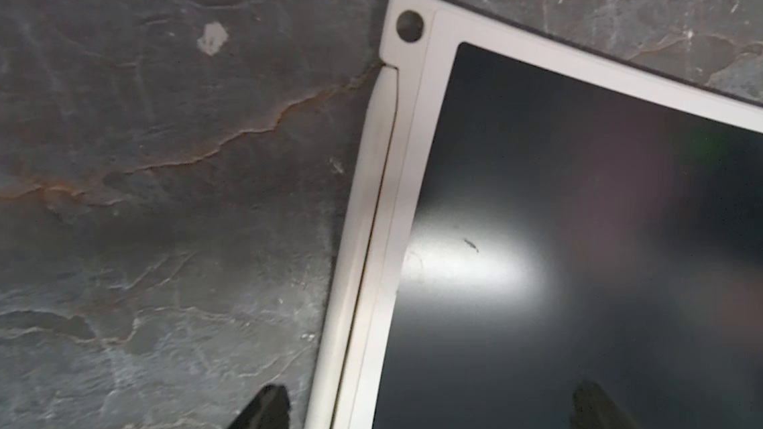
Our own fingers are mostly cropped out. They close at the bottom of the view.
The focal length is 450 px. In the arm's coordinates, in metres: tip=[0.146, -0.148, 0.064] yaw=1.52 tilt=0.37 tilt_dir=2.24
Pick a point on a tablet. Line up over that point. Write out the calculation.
Tablet: at (616, 227)
Where the gripper would land: (377, 289)
Offset right in the image ~ 0.088 m
Offset up in the image ~ 0.011 m
Image right, in the arm's axes = (cos(yaw), sin(yaw)) = (cos(1.52), sin(1.52)) = (0.051, 0.999)
Image up, in the arm's axes = (-sin(yaw), cos(yaw)) = (-0.999, 0.051)
Move = offset right * image right + offset up * image up = 0.088 * (0.051, 0.999) + 0.011 * (-0.999, 0.051) = (-0.007, 0.088) m
New position = tip + move = (0.146, -0.148) + (-0.007, 0.088) = (0.139, -0.060) m
Length of the move = sqrt((-0.007)**2 + 0.088**2) = 0.088 m
Lined up before moving (within 0.02 m)? 0.088 >= 0.02, so no
